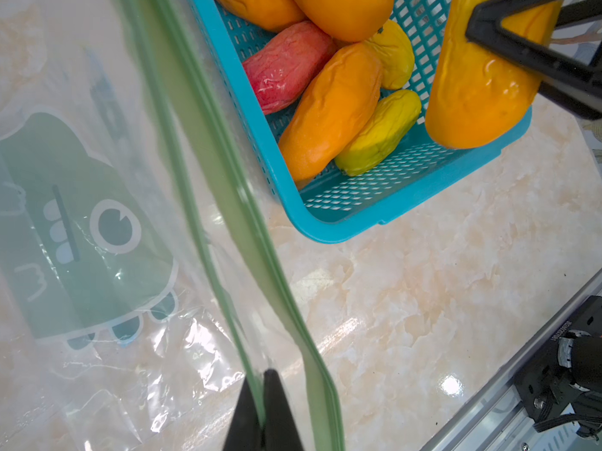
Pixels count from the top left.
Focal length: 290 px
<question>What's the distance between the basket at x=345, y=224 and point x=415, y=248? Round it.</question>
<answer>~8 in.</answer>
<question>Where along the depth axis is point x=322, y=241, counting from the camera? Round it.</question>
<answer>~7 in.</answer>
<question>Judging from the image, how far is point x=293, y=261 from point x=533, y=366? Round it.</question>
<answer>~13 in.</answer>
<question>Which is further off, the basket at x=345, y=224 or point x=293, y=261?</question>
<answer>Point x=293, y=261.</answer>
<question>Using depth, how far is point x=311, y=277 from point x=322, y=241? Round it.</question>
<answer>~5 in.</answer>
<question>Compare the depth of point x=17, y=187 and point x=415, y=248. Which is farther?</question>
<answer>Point x=415, y=248.</answer>
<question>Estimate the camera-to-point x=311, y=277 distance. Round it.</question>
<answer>~12 in.</answer>
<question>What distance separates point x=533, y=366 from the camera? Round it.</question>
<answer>~16 in.</answer>
